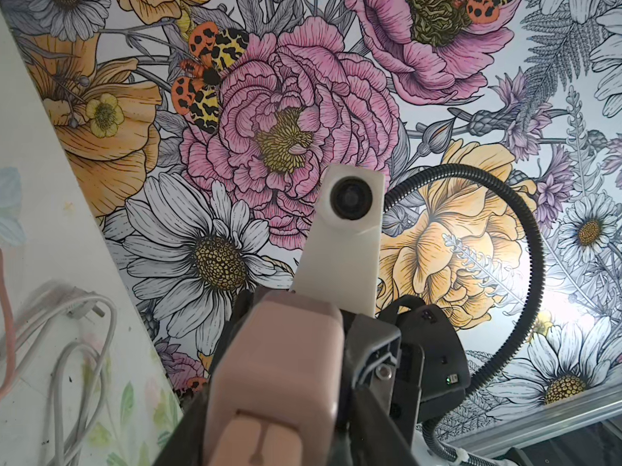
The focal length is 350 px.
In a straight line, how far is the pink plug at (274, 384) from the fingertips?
2.1 centimeters

